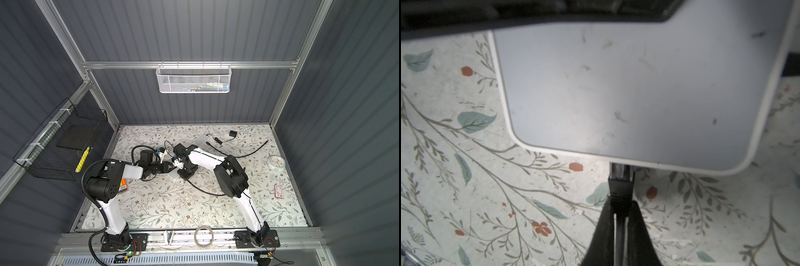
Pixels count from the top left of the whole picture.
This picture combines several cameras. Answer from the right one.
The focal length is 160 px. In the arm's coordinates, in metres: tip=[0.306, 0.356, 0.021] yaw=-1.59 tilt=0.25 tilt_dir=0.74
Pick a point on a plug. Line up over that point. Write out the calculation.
Plug: pixel (620, 184)
Going straight down, the gripper lands at: (623, 195)
Error right in the picture ≈ 0.002 m
Error up in the picture ≈ 0.023 m
Picture right, in the arm's axes = (cos(yaw), sin(yaw)) = (cos(-1.59), sin(-1.59)) = (-0.019, -1.000)
Picture up, in the arm's axes = (-sin(yaw), cos(yaw)) = (1.000, -0.019)
Move = error right × picture right + error up × picture up = 0.002 × (-0.019, -1.000) + 0.023 × (1.000, -0.019) = (0.023, -0.002) m
New position = tip + move = (0.306, 0.356) + (0.023, -0.002) = (0.329, 0.354) m
Distance to move = √(0.023² + (-0.002)²) = 0.023 m
Lined up already (within 0.02 m)? 0.023 ≥ 0.02, so no
